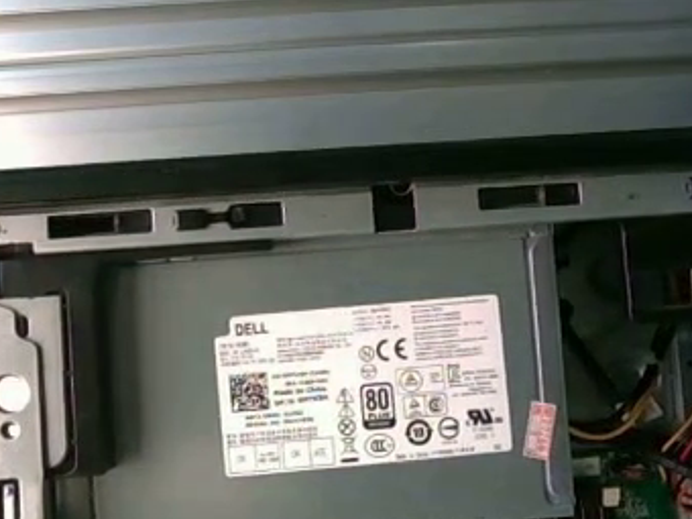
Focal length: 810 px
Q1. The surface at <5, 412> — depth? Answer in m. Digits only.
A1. 0.194

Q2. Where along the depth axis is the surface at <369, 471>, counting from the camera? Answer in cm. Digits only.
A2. 21.3

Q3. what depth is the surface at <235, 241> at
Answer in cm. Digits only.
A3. 20.7

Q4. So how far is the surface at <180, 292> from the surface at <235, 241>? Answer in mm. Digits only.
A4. 21

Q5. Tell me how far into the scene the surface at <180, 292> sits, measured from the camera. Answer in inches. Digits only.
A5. 8.4

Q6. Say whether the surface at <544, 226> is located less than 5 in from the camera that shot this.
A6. No.

